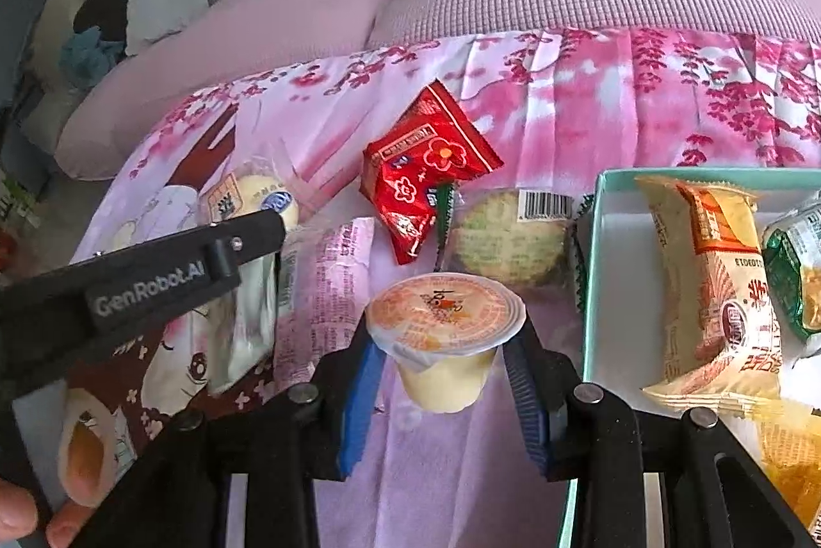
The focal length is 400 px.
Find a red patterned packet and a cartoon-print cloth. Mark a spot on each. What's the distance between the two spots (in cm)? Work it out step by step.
Red patterned packet: at (434, 144), depth ~ 18.3 cm
Cartoon-print cloth: at (445, 506), depth ~ 13.0 cm
Gap in the image plane ~ 15.2 cm
Depth gap = 18.3 - 13.0 = 5.3 cm
Total distance = sqrt(gap in the image plane**2 + depth gap**2) = sqrt(15.2**2 + 5.3**2) = 16.1 cm
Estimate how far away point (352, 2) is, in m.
0.503
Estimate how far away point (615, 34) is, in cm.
26.4
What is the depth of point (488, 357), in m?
0.109
